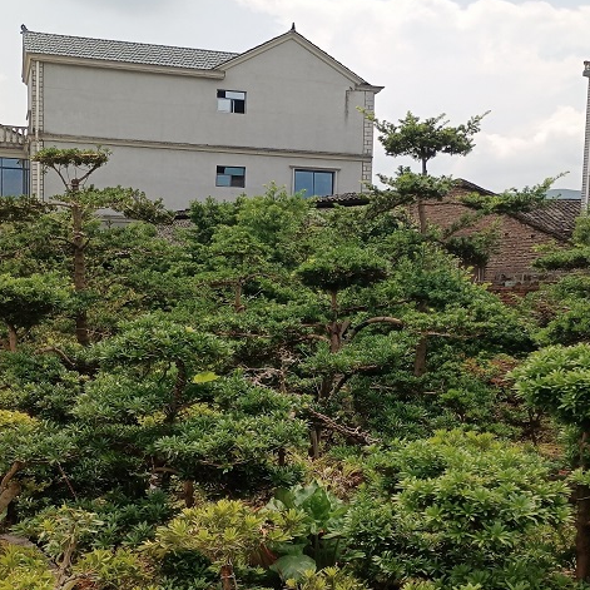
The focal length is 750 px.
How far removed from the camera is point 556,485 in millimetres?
2717

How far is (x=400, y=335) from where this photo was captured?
6319 mm

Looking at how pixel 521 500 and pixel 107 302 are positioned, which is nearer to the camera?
pixel 521 500

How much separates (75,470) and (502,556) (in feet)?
9.06

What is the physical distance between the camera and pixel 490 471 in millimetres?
2792

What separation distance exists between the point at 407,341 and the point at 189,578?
10.7 ft

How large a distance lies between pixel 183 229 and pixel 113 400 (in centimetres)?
842

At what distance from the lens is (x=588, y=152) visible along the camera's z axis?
2174cm

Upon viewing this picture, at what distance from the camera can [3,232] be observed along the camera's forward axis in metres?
8.80

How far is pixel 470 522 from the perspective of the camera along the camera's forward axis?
2.70 metres

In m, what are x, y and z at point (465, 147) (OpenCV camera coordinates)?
(2.42, -2.09, 10.56)

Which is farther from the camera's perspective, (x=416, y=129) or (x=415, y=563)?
(x=416, y=129)

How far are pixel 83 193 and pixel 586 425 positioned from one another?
641 cm

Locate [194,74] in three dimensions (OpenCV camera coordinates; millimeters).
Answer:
(-2820, -6235, 21610)

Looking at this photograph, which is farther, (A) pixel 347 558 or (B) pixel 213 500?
(B) pixel 213 500

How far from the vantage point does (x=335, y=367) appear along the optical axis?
19.4 ft

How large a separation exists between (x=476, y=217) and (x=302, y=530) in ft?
26.9

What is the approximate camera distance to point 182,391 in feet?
14.2

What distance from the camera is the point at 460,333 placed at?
6102 millimetres

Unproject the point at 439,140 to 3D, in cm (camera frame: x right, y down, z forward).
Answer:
(204, -217, 1054)

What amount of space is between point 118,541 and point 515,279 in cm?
1270

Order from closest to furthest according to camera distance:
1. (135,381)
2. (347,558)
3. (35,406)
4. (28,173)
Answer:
(347,558) → (135,381) → (35,406) → (28,173)

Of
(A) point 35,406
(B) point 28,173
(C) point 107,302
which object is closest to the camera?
(A) point 35,406
